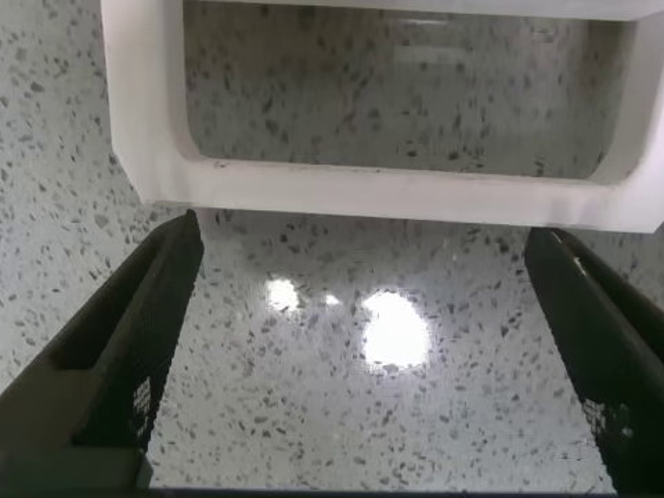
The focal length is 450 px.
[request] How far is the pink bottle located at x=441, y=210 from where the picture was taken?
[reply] not in frame
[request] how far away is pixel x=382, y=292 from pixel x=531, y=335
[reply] approximately 5.8 cm
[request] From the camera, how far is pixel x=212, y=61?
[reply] approximately 14.4 cm
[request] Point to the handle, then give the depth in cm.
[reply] x=401, y=194, 11.7 cm
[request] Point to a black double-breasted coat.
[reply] black double-breasted coat not visible
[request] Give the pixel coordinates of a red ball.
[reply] no red ball in view
